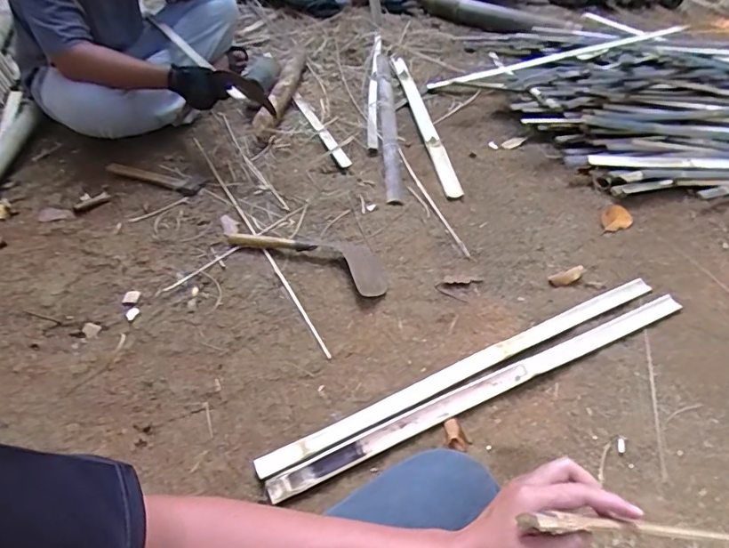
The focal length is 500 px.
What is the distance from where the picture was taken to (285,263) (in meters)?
1.117

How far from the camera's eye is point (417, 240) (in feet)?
3.883

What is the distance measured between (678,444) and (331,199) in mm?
895

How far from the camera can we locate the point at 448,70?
1871 mm

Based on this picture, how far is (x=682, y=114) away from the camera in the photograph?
1494 mm

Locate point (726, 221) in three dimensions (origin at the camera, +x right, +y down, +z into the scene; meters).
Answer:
(0.920, -0.132, 1.277)

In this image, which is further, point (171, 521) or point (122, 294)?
point (122, 294)

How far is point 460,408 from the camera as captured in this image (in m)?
0.868

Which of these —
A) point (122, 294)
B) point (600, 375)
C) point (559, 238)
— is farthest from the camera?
point (559, 238)

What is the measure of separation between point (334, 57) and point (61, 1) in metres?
0.871

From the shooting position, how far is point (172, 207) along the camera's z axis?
49.10 inches

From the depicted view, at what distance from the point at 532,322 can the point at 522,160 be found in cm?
60.9

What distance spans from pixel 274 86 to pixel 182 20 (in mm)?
315

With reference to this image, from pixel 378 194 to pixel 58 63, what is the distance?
839 mm

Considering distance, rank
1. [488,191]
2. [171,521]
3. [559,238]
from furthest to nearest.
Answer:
1. [488,191]
2. [559,238]
3. [171,521]

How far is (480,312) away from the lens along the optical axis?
1.048m

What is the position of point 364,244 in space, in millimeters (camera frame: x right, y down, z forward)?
(1, -69, 1171)

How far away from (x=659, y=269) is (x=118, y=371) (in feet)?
3.850

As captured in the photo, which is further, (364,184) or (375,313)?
(364,184)

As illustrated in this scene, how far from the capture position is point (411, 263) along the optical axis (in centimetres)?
112.2

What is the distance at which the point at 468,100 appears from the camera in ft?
5.522

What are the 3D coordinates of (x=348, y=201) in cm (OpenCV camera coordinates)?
(-4.0, -18.5, 128.7)

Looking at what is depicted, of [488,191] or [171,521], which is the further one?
[488,191]
